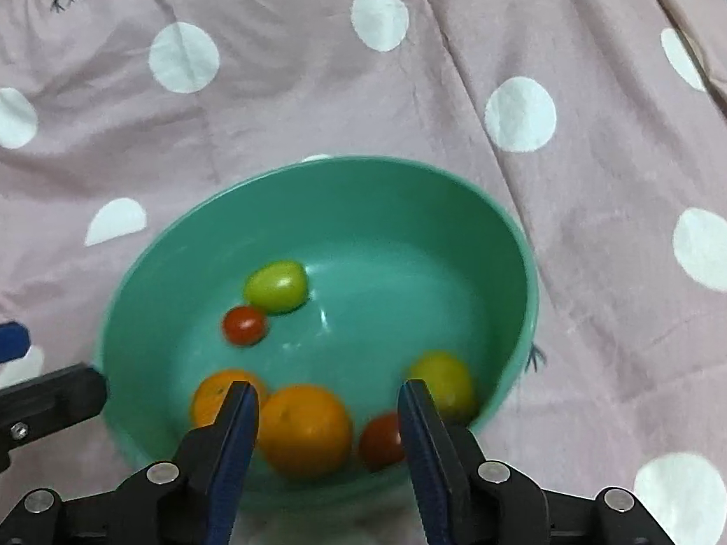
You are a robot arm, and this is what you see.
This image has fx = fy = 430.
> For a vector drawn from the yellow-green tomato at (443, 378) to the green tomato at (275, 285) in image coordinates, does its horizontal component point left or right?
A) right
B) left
B)
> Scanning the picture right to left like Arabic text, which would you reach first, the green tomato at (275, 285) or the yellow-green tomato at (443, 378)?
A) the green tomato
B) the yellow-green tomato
B)
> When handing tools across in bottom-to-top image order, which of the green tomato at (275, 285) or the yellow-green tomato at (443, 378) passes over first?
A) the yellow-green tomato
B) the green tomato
A)
